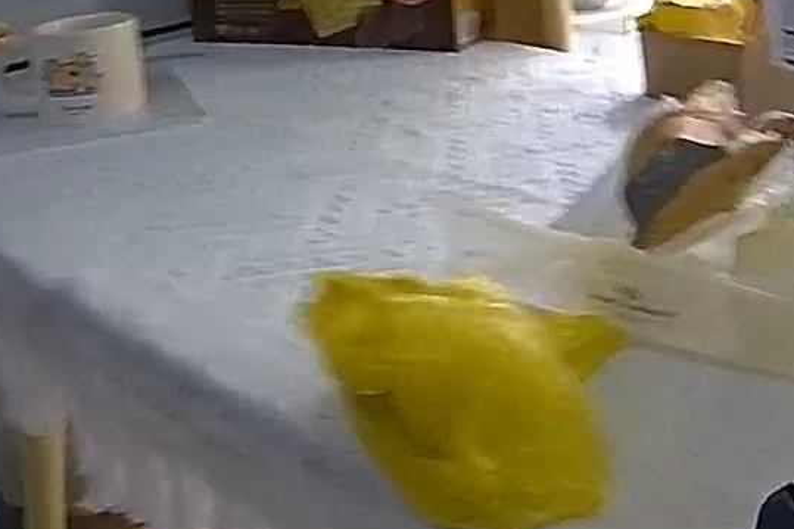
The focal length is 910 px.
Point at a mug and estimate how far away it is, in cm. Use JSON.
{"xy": [81, 72], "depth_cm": 71.8}
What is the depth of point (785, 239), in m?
0.29
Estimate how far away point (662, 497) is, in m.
0.26
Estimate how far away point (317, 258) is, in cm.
46.5
